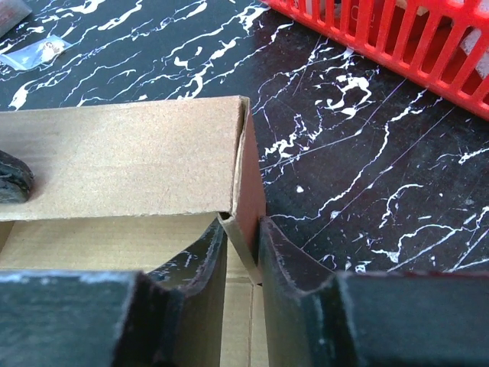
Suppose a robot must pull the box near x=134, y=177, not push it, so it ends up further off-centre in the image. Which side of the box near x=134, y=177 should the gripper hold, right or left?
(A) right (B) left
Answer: B
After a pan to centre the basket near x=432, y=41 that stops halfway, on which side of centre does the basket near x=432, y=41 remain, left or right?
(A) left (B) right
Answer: B
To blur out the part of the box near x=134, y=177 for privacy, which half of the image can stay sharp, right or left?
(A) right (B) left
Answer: A
